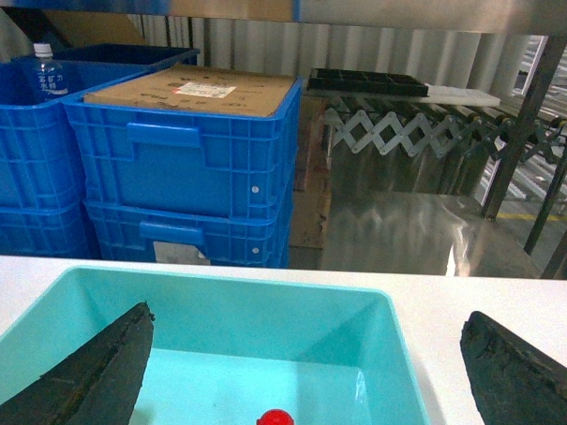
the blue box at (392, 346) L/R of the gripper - Right.
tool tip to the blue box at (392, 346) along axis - 148 millimetres.
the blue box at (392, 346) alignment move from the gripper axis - 88 millimetres to the right and 167 millimetres down.
